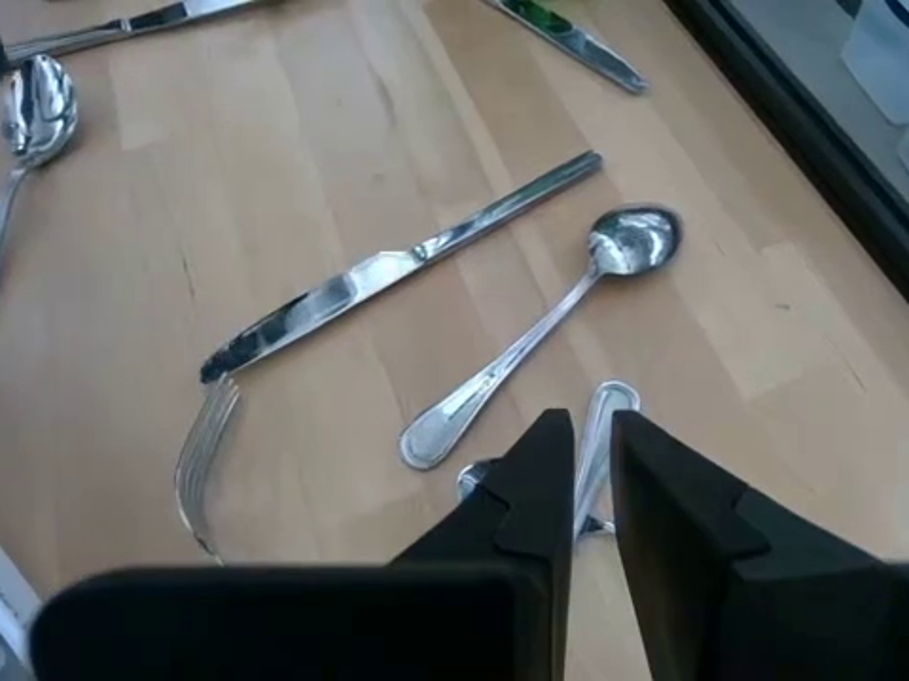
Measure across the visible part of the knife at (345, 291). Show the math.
Real span: about 22.4 cm
Edge pixels: (201, 372), (594, 152)
Span in pixels = sqrt((594 - 201)^2 + (372 - 152)^2) = 450 px
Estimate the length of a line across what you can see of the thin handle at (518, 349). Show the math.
Real span: about 12.5 cm
Edge pixels: (406, 462), (596, 272)
Span in pixels = sqrt((596 - 406)^2 + (462 - 272)^2) = 269 px
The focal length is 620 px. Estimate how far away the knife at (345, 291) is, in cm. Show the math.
Distance = focal length * real span / span in pixels = 620 * 22.4 / 450 = 30.9 cm
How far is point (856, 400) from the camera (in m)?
0.274
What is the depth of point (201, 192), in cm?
32.2
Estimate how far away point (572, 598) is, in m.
0.236
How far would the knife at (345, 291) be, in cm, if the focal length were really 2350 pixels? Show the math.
Distance = focal length * real span / span in pixels = 2350 * 22.4 / 450 = 117.0 cm
